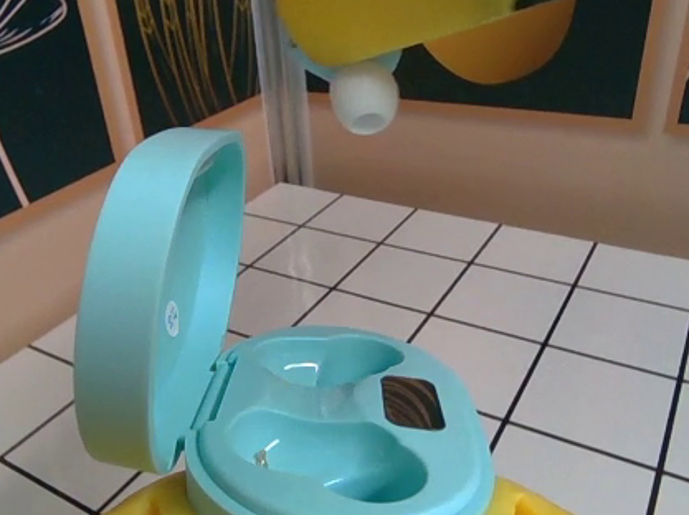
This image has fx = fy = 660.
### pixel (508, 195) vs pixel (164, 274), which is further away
pixel (508, 195)

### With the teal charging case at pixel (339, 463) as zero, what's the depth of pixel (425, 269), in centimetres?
56.3 cm

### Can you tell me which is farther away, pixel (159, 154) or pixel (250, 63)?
pixel (250, 63)

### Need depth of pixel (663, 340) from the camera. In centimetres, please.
53.3 cm

